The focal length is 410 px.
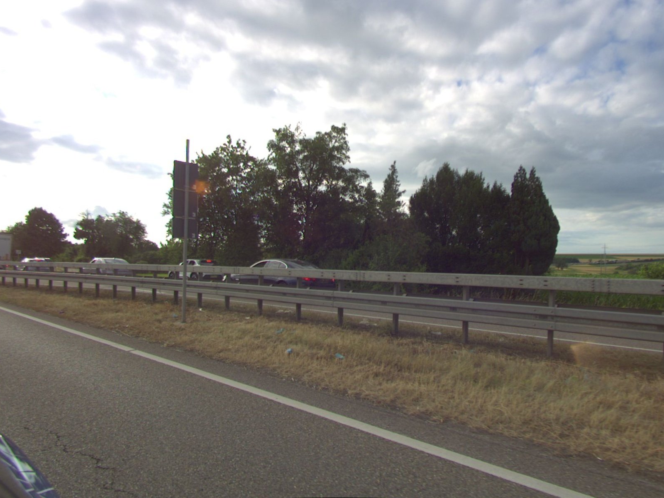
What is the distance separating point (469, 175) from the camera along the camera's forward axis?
26549 millimetres

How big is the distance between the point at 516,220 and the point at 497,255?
91.1 inches

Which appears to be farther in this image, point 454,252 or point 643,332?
point 454,252

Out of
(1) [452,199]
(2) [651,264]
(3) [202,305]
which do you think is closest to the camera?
(3) [202,305]

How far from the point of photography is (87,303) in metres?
12.9

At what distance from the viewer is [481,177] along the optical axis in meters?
26.9

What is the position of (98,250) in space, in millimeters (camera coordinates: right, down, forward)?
(-27000, 92, 48650)

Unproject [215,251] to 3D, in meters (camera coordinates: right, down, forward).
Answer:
(-9.29, 0.16, 33.31)

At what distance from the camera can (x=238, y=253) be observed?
32.1m

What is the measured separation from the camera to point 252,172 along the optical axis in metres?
34.1

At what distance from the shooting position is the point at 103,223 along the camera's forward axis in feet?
165

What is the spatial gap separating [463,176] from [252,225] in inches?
614

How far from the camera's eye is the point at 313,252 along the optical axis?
89.9 ft

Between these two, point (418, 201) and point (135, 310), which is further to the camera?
point (418, 201)

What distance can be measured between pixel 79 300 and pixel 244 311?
21.9ft

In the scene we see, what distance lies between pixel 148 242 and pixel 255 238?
23.2 m

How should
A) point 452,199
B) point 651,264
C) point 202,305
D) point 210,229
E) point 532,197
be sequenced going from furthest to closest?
point 651,264 → point 210,229 → point 452,199 → point 532,197 → point 202,305

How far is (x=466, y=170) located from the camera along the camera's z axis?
26.7 metres

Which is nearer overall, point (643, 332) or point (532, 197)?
point (643, 332)

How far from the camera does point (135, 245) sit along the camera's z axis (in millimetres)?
45854

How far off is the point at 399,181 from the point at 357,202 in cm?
640

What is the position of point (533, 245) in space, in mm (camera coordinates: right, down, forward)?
(11505, -213, 23330)

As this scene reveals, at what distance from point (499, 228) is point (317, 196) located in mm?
11291
